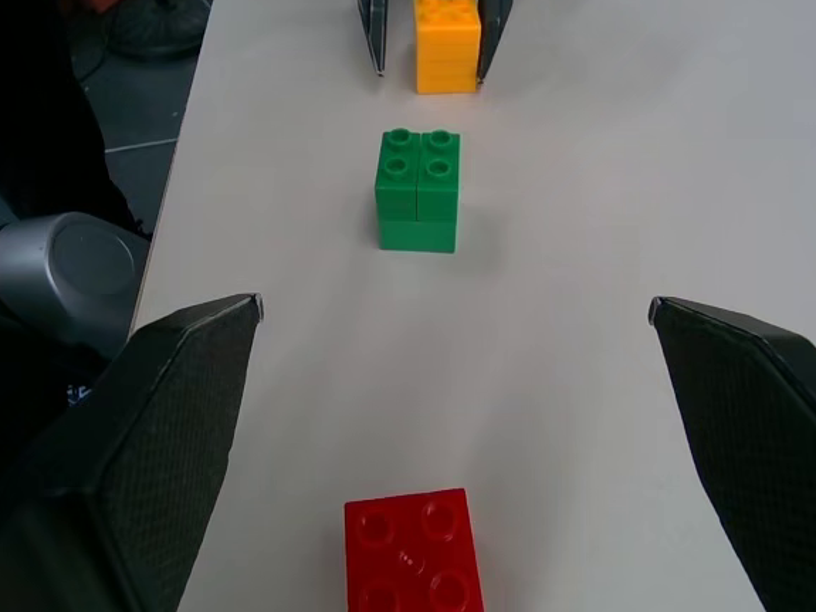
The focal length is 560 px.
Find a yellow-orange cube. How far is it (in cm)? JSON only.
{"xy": [447, 22], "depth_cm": 25.1}
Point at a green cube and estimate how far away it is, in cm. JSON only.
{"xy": [437, 175], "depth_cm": 19.2}
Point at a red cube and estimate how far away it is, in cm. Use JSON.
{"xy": [409, 544], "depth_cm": 12.9}
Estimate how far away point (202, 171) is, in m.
0.249
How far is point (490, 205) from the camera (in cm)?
23.5
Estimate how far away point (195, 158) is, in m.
0.254
